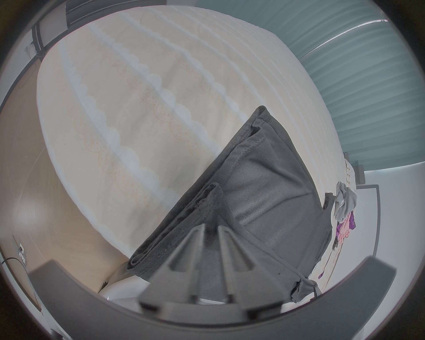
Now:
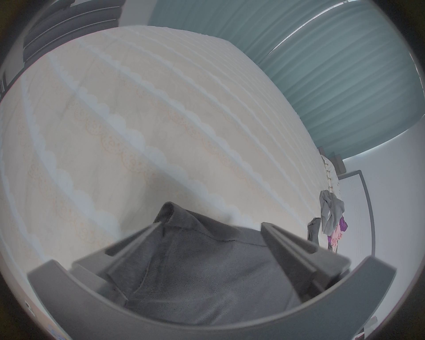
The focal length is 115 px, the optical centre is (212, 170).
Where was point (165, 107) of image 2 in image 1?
[253, 70]
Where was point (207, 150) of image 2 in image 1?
[274, 98]
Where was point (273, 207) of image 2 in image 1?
[305, 152]
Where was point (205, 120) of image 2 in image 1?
[271, 84]
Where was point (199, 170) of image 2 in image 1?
[271, 105]
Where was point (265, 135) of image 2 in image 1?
[302, 109]
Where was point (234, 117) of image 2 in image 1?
[285, 90]
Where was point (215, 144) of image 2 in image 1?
[276, 98]
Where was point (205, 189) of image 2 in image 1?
[273, 114]
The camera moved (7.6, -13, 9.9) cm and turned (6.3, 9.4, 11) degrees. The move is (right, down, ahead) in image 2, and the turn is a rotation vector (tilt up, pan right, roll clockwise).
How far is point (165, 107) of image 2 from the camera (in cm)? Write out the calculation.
Same point in image 1: (253, 70)
Lens distortion: too large to triangulate
Depth ≈ 13.5 cm
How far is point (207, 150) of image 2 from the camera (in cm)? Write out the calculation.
Same point in image 1: (274, 98)
Lens distortion: too large to triangulate
Depth ≈ 15.1 cm
